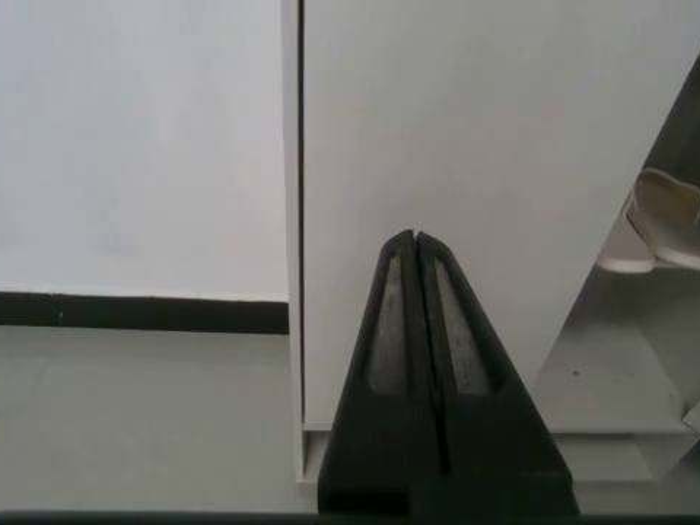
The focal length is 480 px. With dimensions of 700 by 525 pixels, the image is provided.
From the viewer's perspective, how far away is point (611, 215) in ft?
1.033

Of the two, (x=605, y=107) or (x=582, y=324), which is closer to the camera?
(x=605, y=107)

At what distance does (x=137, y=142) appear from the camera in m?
0.555

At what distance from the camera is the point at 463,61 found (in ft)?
0.821

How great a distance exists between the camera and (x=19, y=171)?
0.579 metres

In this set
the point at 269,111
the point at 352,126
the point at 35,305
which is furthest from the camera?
the point at 35,305

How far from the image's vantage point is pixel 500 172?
292 mm

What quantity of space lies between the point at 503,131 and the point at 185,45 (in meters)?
0.365

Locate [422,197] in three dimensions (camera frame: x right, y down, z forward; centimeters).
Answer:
(4.6, -4.1, 30.0)

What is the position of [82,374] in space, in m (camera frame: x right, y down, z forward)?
(-0.362, 0.151, 0.660)

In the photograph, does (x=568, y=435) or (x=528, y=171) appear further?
(x=568, y=435)

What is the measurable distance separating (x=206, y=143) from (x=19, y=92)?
195 mm

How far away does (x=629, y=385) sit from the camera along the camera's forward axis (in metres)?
0.554

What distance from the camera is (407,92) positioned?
25.8 cm

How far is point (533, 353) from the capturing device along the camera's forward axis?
404mm

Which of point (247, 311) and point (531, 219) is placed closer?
point (531, 219)

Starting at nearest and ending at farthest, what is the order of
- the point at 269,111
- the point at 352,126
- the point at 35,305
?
the point at 352,126, the point at 269,111, the point at 35,305

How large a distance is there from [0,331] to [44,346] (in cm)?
7.6

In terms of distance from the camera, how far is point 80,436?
0.597 m

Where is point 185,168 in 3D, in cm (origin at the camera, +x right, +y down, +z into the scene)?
(-19.2, -11.1, 57.2)

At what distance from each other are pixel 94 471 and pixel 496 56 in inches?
23.89

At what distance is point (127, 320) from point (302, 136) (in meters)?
0.547
